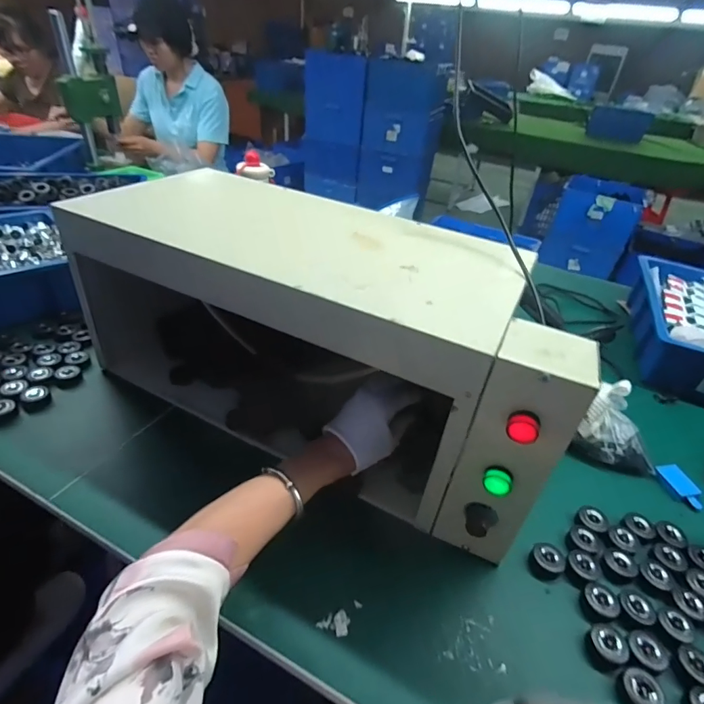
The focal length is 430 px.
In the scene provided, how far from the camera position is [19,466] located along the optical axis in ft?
1.826

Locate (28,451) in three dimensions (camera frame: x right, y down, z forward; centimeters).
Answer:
(-43.4, 13.3, 58.2)

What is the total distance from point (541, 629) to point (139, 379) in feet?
2.111

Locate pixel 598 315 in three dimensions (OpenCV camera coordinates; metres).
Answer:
(0.589, -0.088, 1.036)

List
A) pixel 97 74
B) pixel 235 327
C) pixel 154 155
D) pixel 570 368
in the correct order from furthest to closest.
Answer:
1. pixel 154 155
2. pixel 97 74
3. pixel 235 327
4. pixel 570 368

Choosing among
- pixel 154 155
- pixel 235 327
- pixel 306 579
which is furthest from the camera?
pixel 154 155

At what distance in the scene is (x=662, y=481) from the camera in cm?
63.5

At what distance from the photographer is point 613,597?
482mm

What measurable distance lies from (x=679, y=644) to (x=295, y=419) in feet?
1.647

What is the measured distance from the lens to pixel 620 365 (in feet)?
2.916

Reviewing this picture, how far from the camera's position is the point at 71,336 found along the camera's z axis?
0.784 meters

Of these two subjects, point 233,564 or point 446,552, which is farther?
point 446,552

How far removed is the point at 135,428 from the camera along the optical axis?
643 millimetres

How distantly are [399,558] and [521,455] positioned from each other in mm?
210

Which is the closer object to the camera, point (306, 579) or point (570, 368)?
point (570, 368)

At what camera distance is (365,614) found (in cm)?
48.4

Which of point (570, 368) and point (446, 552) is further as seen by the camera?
point (446, 552)

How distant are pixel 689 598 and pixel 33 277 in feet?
3.579

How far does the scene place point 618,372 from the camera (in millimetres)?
887

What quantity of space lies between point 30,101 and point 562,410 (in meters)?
2.471

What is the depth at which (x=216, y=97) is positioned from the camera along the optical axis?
1646 millimetres

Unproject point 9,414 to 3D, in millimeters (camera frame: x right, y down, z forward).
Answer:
(-496, 91, 627)

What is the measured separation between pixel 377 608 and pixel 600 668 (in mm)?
230
